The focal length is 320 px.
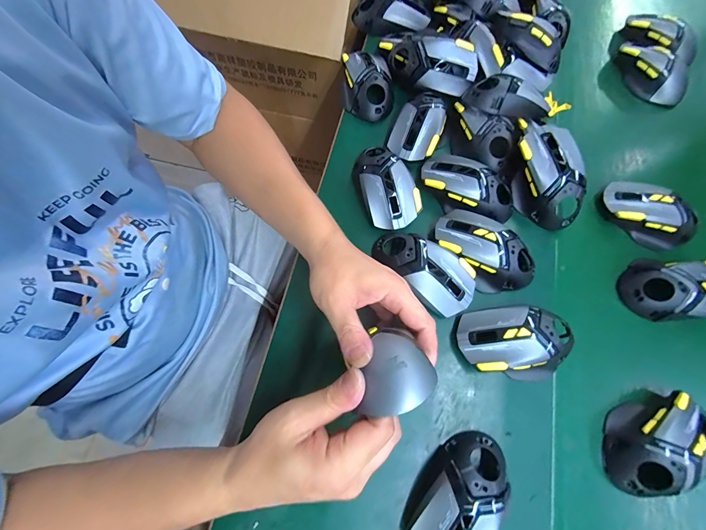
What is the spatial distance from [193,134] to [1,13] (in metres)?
0.169

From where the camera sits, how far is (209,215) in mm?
472

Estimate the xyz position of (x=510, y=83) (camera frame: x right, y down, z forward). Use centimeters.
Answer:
(19.2, -22.1, 38.5)

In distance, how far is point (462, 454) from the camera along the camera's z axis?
11.27 inches

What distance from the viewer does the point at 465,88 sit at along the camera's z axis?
42.1 cm

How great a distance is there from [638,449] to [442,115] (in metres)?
0.412

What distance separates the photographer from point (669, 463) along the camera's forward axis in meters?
0.286

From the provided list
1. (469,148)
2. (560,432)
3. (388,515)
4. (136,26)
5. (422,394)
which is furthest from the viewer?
(469,148)

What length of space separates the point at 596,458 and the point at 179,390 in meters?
0.472

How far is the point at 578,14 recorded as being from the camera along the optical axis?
1.767 feet

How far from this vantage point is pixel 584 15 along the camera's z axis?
0.549 meters

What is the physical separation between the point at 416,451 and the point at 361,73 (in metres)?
0.454

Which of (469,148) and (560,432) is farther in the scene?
(469,148)

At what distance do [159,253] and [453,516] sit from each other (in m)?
0.352

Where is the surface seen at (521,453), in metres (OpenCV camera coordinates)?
(0.165, 0.184, 0.309)

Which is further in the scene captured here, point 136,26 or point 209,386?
point 209,386

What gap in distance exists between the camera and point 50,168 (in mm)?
222

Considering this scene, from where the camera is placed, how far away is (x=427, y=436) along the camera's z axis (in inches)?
12.22

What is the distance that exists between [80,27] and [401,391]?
13.04 inches

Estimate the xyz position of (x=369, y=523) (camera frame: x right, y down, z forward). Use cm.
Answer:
(1.5, 23.3, 28.5)

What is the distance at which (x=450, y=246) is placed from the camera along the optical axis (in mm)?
347

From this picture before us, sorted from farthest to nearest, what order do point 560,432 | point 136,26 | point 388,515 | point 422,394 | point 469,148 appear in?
1. point 469,148
2. point 560,432
3. point 388,515
4. point 136,26
5. point 422,394

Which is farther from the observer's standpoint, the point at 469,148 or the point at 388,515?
the point at 469,148
